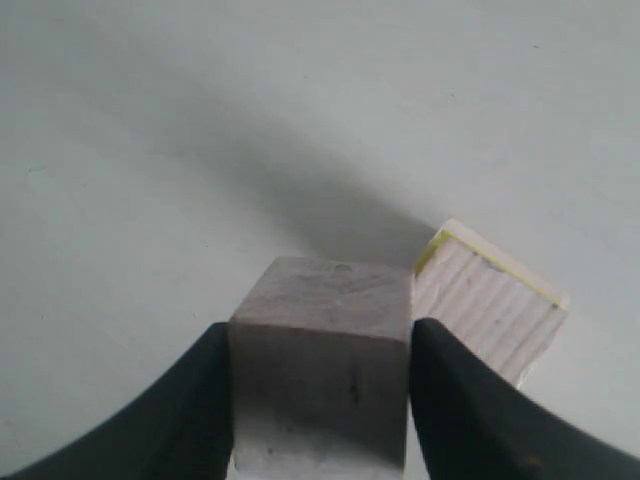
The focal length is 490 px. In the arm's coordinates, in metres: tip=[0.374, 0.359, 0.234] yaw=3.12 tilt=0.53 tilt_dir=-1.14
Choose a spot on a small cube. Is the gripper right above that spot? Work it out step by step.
Small cube: at (320, 370)
Going straight down, the gripper lands at: (325, 359)
Gap right in the image ~ 0.003 m
Gap up in the image ~ 0.001 m
Image right, in the arm's axes = (cos(yaw), sin(yaw)) = (cos(3.12), sin(3.12)) = (-1.000, 0.022)
Image up, in the arm's axes = (-sin(yaw), cos(yaw)) = (-0.022, -1.000)
Move = gap right * image right + gap up * image up = 0.003 * (-1.000, 0.022) + 0.001 * (-0.022, -1.000) = (-0.003, -0.001) m
Goal = tip + move = (0.374, 0.359) + (-0.003, -0.001) = (0.371, 0.358) m
Length of the move = sqrt((-0.003)**2 + (-0.001)**2) = 0.003 m
Lined up (within 0.02 m)? 0.003 < 0.02, so yes
